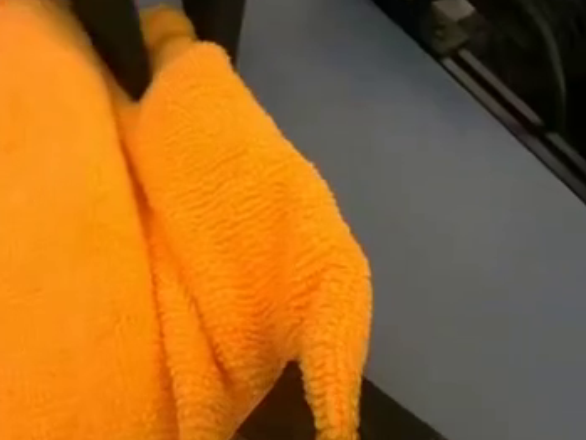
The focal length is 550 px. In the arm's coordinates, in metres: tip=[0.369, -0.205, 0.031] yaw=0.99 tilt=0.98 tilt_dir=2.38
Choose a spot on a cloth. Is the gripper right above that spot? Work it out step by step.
Cloth: pixel (44, 261)
Going straight down, the gripper lands at: (322, 393)
Gap right in the picture ≈ -0.062 m
Gap up in the picture ≈ 0.032 m
Picture right, in the arm's axes = (cos(yaw), sin(yaw)) = (cos(0.99), sin(0.99)) = (0.549, 0.836)
Picture up, in the arm's axes = (-sin(yaw), cos(yaw)) = (-0.836, 0.549)
Move = gap right × picture right + gap up × picture up = -0.062 × (0.549, 0.836) + 0.032 × (-0.836, 0.549) = (-0.061, -0.034) m
New position = tip + move = (0.369, -0.205) + (-0.061, -0.034) = (0.308, -0.239) m
Distance to move = √((-0.061)² + (-0.034)²) = 0.070 m
Lined up (within 0.02 m)? 0.070 ≥ 0.02, so no
